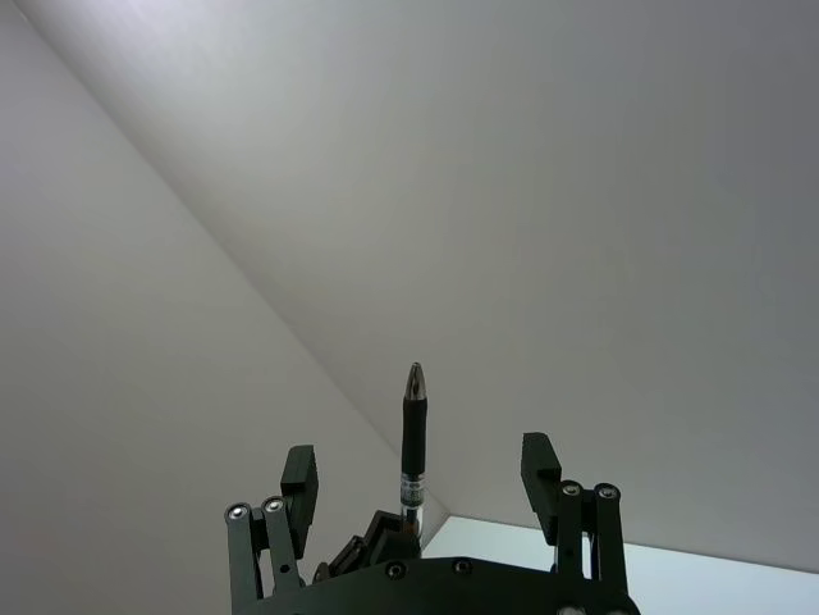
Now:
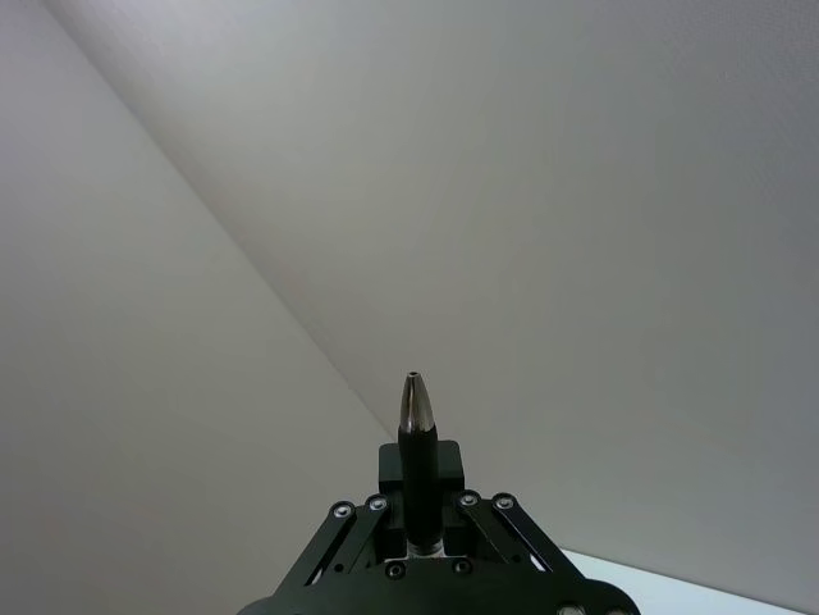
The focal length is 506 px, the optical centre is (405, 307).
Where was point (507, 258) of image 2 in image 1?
[476, 293]
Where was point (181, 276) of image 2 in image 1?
[191, 304]
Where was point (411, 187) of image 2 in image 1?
[400, 238]
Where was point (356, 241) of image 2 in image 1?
[354, 276]
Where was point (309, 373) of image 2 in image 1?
[308, 388]
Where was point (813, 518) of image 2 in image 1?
[705, 481]
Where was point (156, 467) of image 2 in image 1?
[176, 476]
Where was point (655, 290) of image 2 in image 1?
[583, 318]
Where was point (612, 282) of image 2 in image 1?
[553, 312]
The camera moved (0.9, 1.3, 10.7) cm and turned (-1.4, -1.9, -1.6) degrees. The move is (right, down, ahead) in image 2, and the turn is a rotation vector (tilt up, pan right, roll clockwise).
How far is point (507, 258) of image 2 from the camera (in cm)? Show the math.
Match in image 1: (476, 293)
Lens distortion: small
Without the rotation = (476, 293) rotated by (1.4, 1.9, 1.6) degrees = (494, 283)
Shift in y = 283 − 258 = 25 px
Pixels from centre = 283 − 307 = -24 px
Depth = (focal length × move down − pixels from centre × move ahead) / shift = (506 × 1.3 − (-24) × 10.7) / 25 = (657.8 − (-256.8)) / 25 = 914.6 / 25 = 36.6 cm
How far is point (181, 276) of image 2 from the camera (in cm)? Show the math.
Match in image 1: (191, 304)
Lens distortion: small
Without the rotation = (191, 304) rotated by (1.4, 1.9, 1.6) degrees = (211, 286)
Shift in x = 211 − 181 = 30 px
Pixels from centre = 211 − 405 = -194 px
Depth = (focal length × move right − pixels from centre × move ahead) / shift = (506 × 0.9 − (-194) × 10.7) / 30 = (455.4 − (-2075.8)) / 30 = 2531.2 / 30 = 84.4 cm
